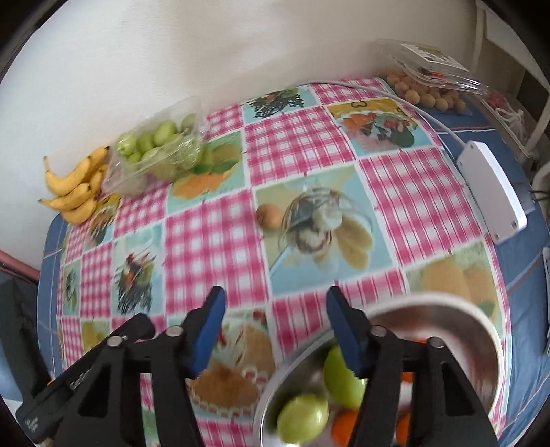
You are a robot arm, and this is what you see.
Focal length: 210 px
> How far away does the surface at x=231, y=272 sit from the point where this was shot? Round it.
0.20 m
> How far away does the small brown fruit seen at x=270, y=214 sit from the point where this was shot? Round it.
0.19 m
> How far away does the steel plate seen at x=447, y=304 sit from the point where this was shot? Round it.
0.12 m
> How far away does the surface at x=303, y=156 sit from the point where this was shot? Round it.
0.23 m
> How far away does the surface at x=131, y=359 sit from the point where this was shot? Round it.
0.06 m
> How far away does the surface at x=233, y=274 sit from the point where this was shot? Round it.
0.20 m
